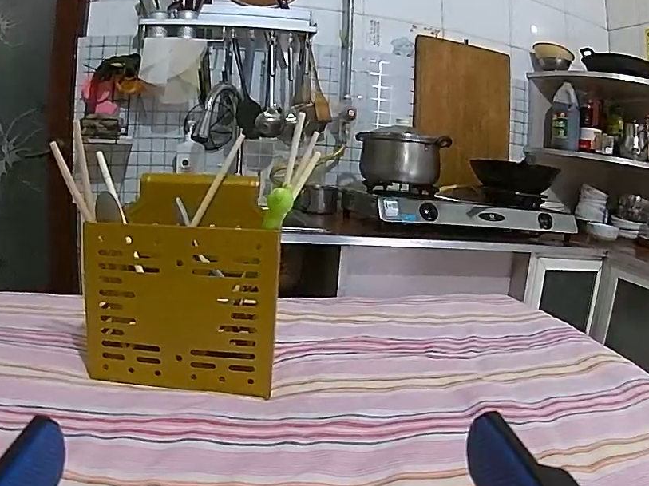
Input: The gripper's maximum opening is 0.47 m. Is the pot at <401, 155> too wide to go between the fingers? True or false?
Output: False.
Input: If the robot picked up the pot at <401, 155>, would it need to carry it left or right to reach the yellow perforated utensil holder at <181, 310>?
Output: left
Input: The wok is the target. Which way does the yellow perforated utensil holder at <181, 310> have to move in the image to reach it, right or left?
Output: right
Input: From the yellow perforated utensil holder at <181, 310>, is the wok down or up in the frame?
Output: up
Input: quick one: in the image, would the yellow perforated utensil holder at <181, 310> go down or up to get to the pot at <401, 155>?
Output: up
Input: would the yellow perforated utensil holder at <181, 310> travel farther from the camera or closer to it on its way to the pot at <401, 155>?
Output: farther
